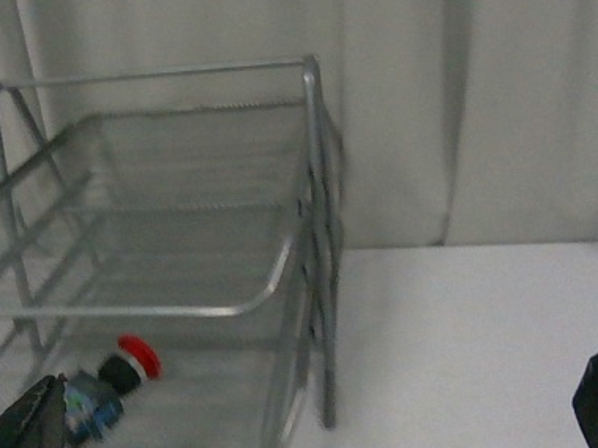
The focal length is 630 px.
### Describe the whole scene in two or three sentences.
A grey metal wire rack with two tiers stands on a white surface, with a pale curtain or panelled backdrop behind it. A small object with a red end, a black band and a blue-grey body lies on the lower tier. Dark gripper fingertips show at the lower left and right edges of the photo.

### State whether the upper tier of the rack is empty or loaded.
The upper tier of the rack is empty.

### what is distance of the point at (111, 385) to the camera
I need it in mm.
372 mm.

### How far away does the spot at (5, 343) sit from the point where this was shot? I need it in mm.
455 mm.

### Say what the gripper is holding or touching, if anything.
The gripper doesn't appear to be holding anything; its fingertips are apart with nothing gripped between them.

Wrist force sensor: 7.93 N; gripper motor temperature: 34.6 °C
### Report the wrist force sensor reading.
The wrist force sensor reads 7.93 N.

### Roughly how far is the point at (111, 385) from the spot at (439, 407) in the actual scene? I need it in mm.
266 mm.

